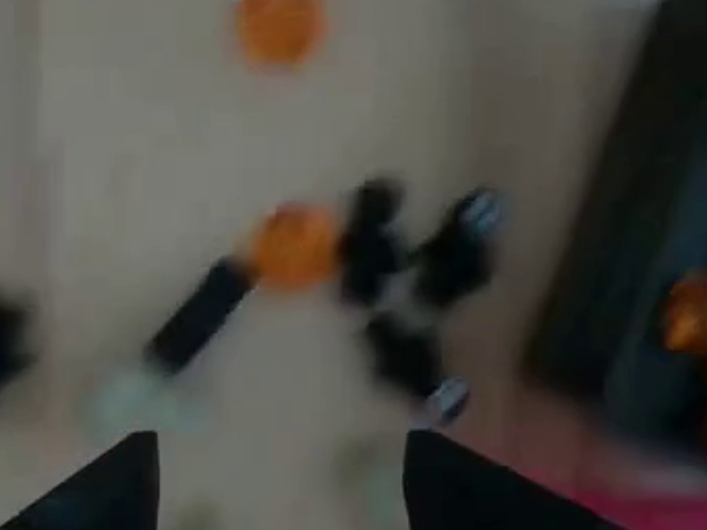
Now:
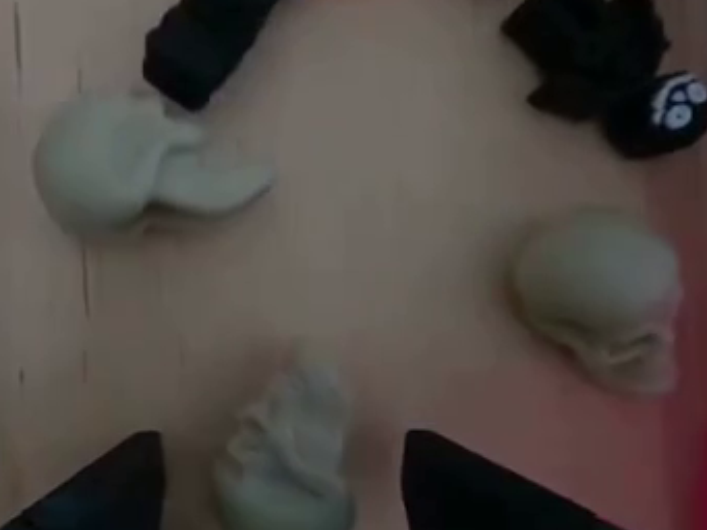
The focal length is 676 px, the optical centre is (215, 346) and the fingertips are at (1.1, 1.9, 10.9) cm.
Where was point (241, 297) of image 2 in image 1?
[185, 478]
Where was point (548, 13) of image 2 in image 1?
[381, 330]
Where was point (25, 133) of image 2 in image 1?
[72, 372]
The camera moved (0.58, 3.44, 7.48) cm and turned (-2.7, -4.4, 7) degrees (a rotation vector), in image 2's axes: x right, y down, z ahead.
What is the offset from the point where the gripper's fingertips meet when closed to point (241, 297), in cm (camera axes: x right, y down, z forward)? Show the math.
Match in image 1: (185, 478)
Lens distortion: small
With the camera's turn undone = (185, 478) rotated by (2.7, 4.4, -7) degrees = (251, 445)
Disparity in y = 445 - 297 = 148 px
Pixels from centre = 445 - 346 = 99 px
Depth = (focal length × move down - pixels from centre × move ahead) / disparity = (676 × 3.44 - 99 × 7.48) / 148 = (2325.44 - 740.52) / 148 = 1584.92 / 148 = 10.7 cm
Right of the camera = (x - centre x) × depth / focal length = (241 - 215) × 10.7 / 676 = 0.4 cm
Down from the camera = (y - centre y) × depth / focal length = (297 - 346) × 10.7 / 676 = -0.8 cm
Offset = (right, down, depth) - fingertips = (0.4, -0.8, 10.7) - (1.1, 1.9, 10.9) = (-0.7, -2.7, -0.2) cm
Would the fingertips close on that exact spot? no
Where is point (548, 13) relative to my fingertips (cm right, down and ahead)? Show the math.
Match in image 1: (381, 330)
Lens distortion: small
With the camera's turn undone = (381, 330) rotated by (2.7, 4.4, -7) degrees = (432, 274)
Disparity in y = 274 - 13 = 261 px
Pixels from centre = 274 - 346 = -72 px
Depth = (focal length × move down - pixels from centre × move ahead) / disparity = (676 × 3.44 - (-72) × 7.48) / 261 = (2325.44 - (-538.56)) / 261 = 2864 / 261 = 11.0 cm
Right of the camera = (x - centre x) × depth / focal length = (548 - 215) × 11.0 / 676 = 5.4 cm
Down from the camera = (y - centre y) × depth / focal length = (13 - 346) × 11.0 / 676 = -5.4 cm
Offset = (right, down, depth) - fingertips = (5.4, -5.4, 11.0) - (1.1, 1.9, 10.9) = (4.3, -7.3, 0.1) cm
Would the fingertips close on that exact spot? no
